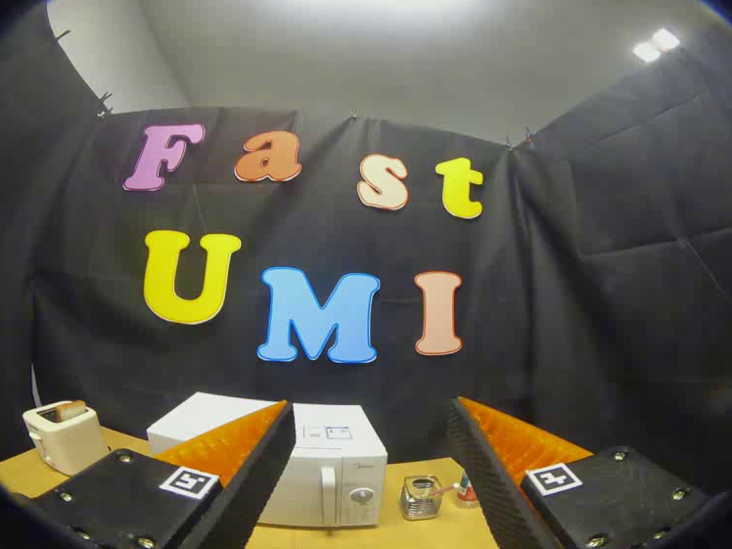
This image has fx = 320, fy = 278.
How much distance separates the camera from the surface at x=473, y=347? Give it in mm. 961
Which is nearer to the camera, would you say: the surface at x=226, y=302 or the surface at x=516, y=186? surface at x=226, y=302
The surface at x=580, y=183 or the surface at x=480, y=315: which one is nearer the camera? surface at x=580, y=183
